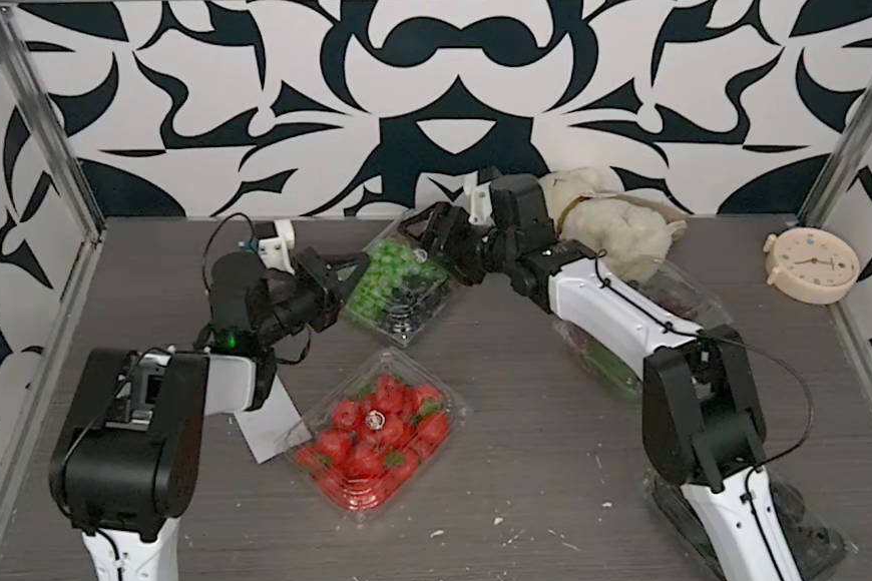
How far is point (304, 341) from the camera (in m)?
0.895
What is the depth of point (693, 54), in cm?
104.7
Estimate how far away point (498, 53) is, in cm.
104.8
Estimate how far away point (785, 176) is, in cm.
121.2
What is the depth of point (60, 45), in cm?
102.1
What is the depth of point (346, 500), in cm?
85.6
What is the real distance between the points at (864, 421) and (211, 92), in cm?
100.6
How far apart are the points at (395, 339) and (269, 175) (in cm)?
37.8
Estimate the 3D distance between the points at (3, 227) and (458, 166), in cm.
65.4
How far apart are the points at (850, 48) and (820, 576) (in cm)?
69.6
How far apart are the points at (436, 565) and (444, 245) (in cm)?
38.0
